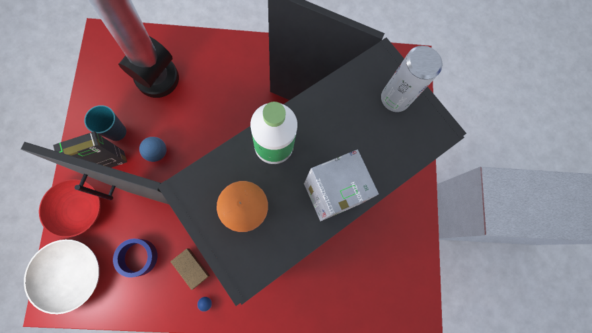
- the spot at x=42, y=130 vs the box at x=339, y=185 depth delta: 149 cm.
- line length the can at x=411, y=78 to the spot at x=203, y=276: 72 cm.
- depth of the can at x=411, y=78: 52 cm.
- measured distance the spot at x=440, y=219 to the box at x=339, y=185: 155 cm.
